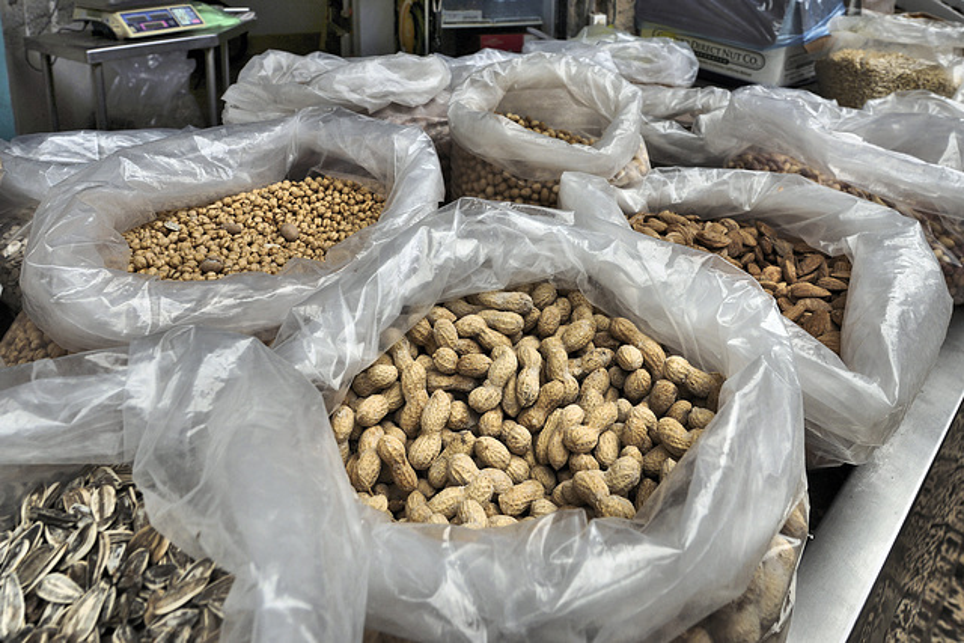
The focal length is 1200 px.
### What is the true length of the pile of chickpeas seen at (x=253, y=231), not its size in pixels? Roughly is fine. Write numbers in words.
twenty-eight centimetres

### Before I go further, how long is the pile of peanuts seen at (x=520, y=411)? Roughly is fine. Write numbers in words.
thirty-three centimetres

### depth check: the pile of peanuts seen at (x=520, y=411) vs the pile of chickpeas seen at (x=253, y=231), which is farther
the pile of chickpeas

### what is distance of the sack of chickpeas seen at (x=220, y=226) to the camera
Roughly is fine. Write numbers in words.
one hundred twenty-eight centimetres

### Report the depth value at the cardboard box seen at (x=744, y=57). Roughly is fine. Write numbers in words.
one hundred eighty-six centimetres

